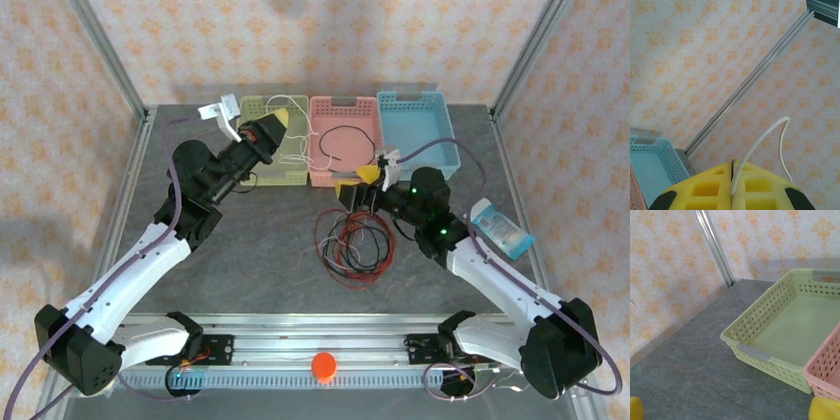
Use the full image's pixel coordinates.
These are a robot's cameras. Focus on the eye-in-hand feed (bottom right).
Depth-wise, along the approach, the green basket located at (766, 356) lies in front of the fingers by 234 mm.
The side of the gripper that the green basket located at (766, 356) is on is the right.
